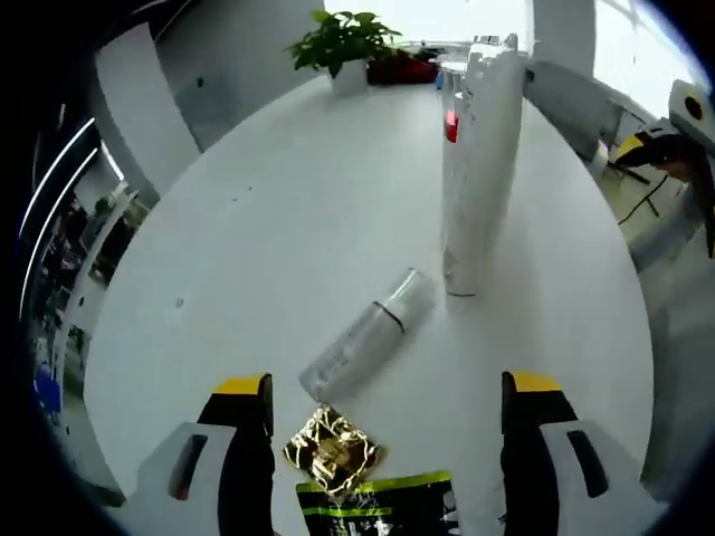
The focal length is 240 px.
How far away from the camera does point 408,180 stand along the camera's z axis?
0.294 m

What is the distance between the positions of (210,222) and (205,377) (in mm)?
273

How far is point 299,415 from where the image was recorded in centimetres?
15.9

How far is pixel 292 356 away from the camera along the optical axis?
0.617 feet

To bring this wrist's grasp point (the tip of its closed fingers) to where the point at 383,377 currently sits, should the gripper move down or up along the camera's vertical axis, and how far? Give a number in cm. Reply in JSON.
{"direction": "down", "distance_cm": 2.8}

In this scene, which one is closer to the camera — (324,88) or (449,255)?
(449,255)

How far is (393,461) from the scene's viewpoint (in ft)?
0.435

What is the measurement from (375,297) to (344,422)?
0.109m

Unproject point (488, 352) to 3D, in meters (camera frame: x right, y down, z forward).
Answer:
(0.085, 0.061, 0.167)

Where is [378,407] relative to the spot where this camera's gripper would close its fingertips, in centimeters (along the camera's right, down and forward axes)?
(0.1, 4.8, 3.4)

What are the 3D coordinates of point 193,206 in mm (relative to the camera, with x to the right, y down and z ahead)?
(-419, -155, 390)

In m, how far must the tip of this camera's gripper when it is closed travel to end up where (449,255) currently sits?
0.076

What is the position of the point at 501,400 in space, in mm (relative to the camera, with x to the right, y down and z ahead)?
(91, 95, 145)

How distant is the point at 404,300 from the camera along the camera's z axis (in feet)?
0.562

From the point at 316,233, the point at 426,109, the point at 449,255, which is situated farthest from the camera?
the point at 426,109

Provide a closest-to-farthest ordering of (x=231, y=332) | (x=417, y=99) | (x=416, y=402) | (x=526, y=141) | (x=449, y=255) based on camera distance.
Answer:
(x=449, y=255) < (x=416, y=402) < (x=231, y=332) < (x=526, y=141) < (x=417, y=99)

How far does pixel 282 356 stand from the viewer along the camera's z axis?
18.9 centimetres

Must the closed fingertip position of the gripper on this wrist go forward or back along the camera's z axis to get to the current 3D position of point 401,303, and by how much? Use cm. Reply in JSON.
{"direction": "forward", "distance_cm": 4.6}

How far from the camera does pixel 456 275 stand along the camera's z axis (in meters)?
0.141

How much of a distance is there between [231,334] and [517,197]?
371mm

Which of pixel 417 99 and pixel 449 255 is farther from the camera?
pixel 417 99

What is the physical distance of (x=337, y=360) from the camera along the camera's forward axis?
0.502 ft

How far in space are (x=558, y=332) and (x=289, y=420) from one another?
24.1 cm

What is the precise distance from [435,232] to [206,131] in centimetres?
333.7

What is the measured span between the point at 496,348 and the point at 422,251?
11.4 centimetres

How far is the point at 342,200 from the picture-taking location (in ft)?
0.949

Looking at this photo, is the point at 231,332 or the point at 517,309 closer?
the point at 517,309
